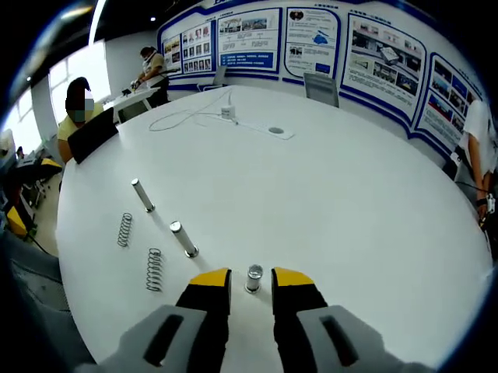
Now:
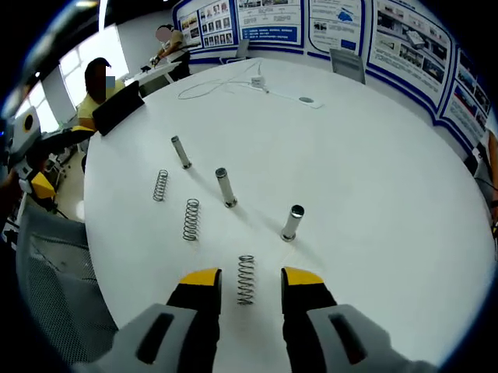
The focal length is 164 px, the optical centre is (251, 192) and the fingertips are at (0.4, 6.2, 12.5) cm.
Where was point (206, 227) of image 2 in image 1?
[169, 277]
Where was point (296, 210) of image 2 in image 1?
[253, 271]
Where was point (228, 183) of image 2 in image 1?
[185, 236]
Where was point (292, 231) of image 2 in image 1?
[255, 284]
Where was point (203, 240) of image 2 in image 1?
[166, 291]
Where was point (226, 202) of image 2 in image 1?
[187, 252]
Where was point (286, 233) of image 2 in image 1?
[249, 286]
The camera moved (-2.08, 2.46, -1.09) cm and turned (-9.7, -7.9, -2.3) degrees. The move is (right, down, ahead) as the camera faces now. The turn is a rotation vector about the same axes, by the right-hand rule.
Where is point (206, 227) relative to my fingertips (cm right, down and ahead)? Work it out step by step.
Match in image 1: (169, 277)
Lens distortion: too large to triangulate
Estimated depth: about 18.7 cm
Right of the camera: about -5.4 cm
Down from the camera: about 4.2 cm
Offset = (right, down, depth) - fingertips = (-5.4, 4.2, 18.7) - (0.4, 6.2, 12.5) = (-5.8, -2.0, 6.2) cm
Between the fingers? no
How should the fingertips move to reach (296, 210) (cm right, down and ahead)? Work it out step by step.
Match in image 1: (253, 271)
Lens distortion: too large to triangulate
Estimated depth: about 13.1 cm
Right of the camera = (x - centre x) * depth / focal length = (296 - 251) * 13.1 / 164 = 3.6 cm
Down from the camera = (y - centre y) * depth / focal length = (210 - 192) * 13.1 / 164 = 1.4 cm
Offset = (right, down, depth) - fingertips = (3.6, 1.4, 13.1) - (0.4, 6.2, 12.5) = (3.2, -4.8, 0.6) cm
Between the fingers? no
